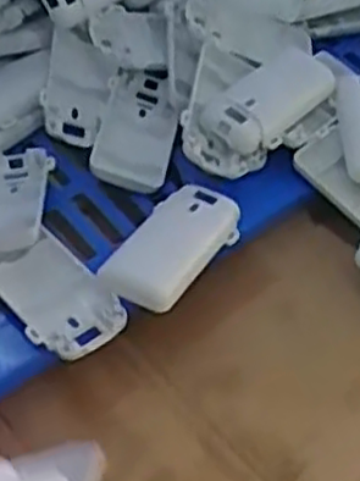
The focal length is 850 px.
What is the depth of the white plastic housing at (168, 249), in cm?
48.2
